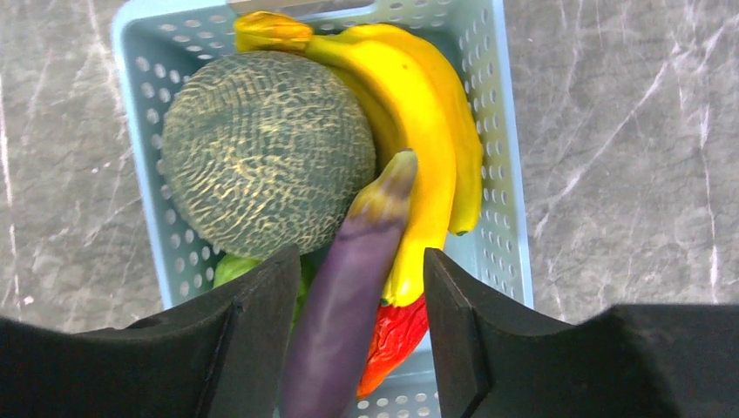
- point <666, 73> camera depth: 28 cm.
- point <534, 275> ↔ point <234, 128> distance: 25 cm.
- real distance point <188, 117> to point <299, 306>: 12 cm.
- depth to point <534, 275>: 30 cm.
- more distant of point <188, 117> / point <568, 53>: Point <568, 53>.
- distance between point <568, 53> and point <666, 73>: 8 cm.
